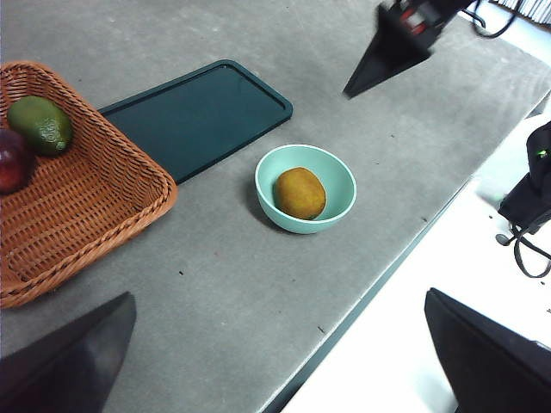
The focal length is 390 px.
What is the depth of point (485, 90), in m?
0.747
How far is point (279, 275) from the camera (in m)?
0.433
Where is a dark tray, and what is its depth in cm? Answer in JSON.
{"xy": [194, 116], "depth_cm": 56.1}
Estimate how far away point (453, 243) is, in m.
0.502
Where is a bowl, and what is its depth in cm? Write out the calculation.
Pixel: (338, 187)
Endpoints: (256, 189), (355, 189)
Span in pixels = 355 - 256 = 99 px
True span ≈ 11.8 cm
Depth = focal length × true span / span in pixels = 390 × 11.8 / 99 = 46.5 cm
